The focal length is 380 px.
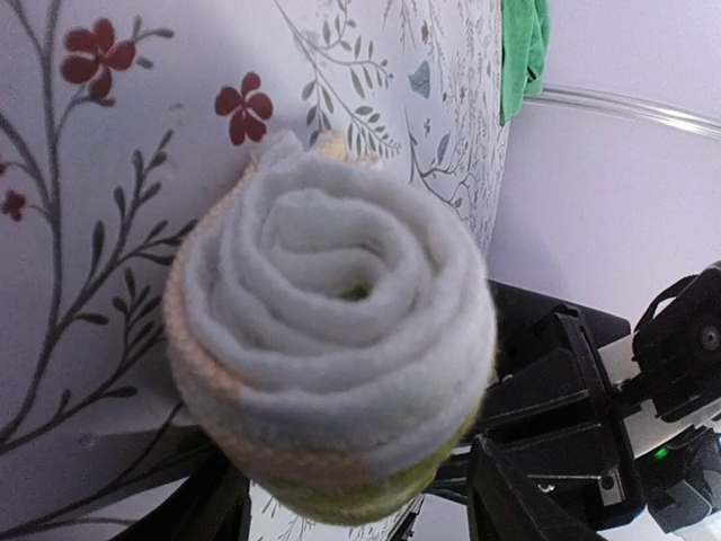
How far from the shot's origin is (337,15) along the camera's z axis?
9.6 centimetres

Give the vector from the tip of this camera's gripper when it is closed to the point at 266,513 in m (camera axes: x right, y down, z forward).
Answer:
(-0.032, 0.035, 0.020)

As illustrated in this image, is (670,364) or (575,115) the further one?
(575,115)

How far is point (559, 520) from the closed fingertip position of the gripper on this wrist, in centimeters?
5.4

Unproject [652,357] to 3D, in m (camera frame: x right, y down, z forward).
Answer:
(0.093, 0.029, 0.094)

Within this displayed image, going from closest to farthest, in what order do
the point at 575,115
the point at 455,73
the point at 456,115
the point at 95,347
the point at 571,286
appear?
the point at 95,347 < the point at 455,73 < the point at 456,115 < the point at 571,286 < the point at 575,115

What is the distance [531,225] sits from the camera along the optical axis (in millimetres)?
600

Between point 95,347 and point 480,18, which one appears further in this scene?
point 480,18

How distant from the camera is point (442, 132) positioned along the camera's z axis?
0.214 m

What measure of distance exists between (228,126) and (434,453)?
0.070m

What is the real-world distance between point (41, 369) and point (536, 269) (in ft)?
2.092

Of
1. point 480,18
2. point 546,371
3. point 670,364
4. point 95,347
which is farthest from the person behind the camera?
point 480,18

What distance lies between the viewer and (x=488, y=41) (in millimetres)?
319

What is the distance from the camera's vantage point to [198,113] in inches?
2.54

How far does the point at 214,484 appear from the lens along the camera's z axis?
0.073 meters

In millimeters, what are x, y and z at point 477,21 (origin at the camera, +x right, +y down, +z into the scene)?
(98, -199, 261)

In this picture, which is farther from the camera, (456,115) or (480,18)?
(480,18)

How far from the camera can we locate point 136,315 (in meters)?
0.061

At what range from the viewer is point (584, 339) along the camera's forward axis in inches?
5.60

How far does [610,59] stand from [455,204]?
0.500 metres

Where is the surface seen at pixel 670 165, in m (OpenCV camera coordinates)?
(0.570, -0.182, 0.522)

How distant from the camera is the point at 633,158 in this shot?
55.4 cm

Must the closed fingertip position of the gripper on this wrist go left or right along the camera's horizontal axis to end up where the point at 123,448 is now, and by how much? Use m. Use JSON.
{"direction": "left", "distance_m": 0.046}

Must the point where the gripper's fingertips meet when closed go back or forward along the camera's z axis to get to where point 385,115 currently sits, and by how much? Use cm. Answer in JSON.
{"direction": "forward", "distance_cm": 4.6}

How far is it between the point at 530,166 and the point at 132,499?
2.299 feet

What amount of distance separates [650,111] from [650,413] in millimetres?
697

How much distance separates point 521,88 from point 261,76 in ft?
1.845
